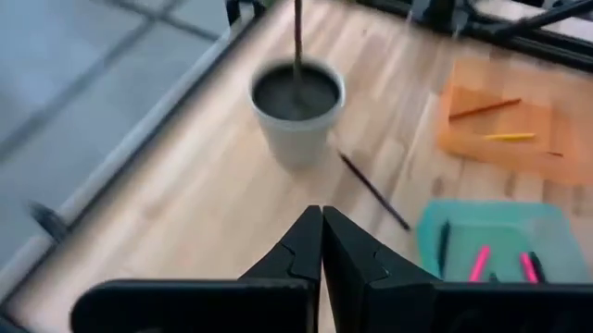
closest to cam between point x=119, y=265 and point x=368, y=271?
point x=368, y=271
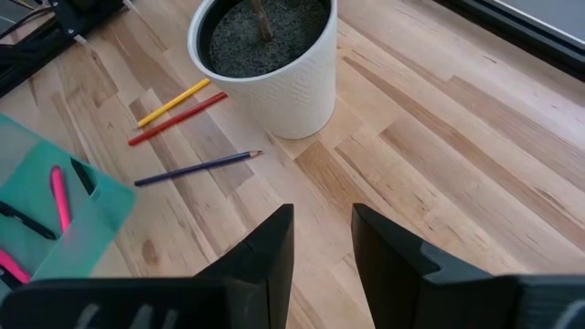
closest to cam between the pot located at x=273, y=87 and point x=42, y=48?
pot located at x=273, y=87
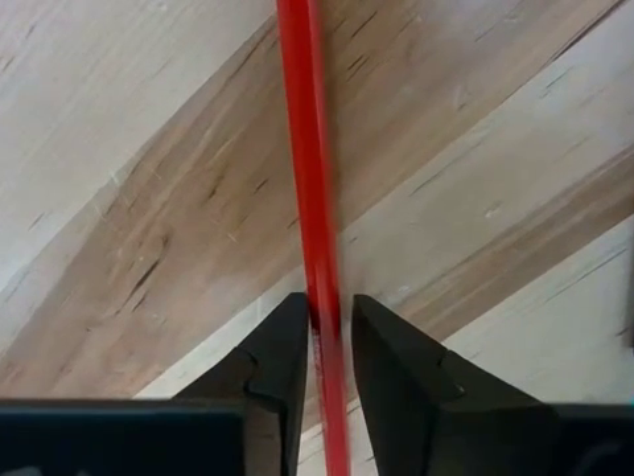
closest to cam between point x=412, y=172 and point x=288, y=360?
point x=288, y=360
